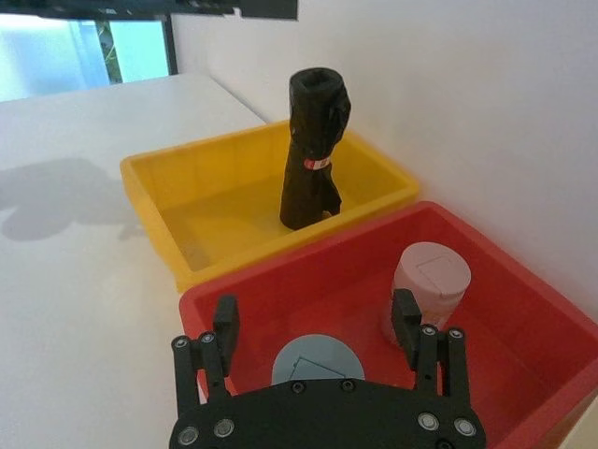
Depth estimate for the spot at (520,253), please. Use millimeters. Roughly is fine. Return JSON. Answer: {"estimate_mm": 314}
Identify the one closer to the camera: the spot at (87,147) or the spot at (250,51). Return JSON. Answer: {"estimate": "spot at (87,147)"}
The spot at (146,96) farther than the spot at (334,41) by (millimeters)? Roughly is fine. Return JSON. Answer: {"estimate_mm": 190}
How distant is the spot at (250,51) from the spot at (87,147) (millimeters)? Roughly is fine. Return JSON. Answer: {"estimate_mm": 274}
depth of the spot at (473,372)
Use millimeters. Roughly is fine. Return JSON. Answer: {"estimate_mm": 283}
